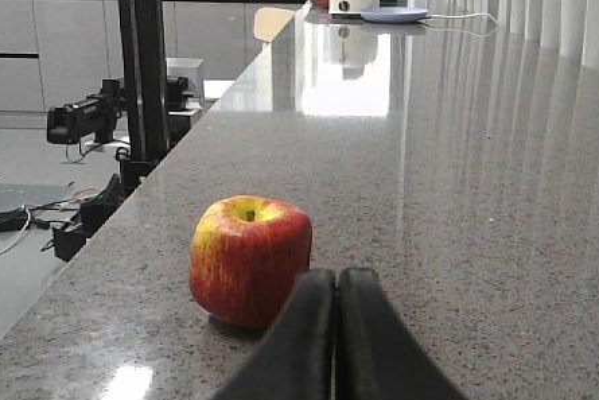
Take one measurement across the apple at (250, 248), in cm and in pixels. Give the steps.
True span ≈ 7.5 cm
Opposite edges: (237, 328), (259, 197)
Apparent span = √((259 − 237)² + (328 − 197)²) = 133 px
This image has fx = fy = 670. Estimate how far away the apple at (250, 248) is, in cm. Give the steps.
Distance = focal length × true span ÷ apparent span = 670 × 7.5 ÷ 133 = 37.8 cm
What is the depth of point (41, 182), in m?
3.136
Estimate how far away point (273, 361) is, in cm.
8.8
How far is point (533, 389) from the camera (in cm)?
33.1
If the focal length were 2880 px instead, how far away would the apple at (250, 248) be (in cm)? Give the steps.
Distance = focal length × true span ÷ apparent span = 2880 × 7.5 ÷ 133 = 162.4 cm
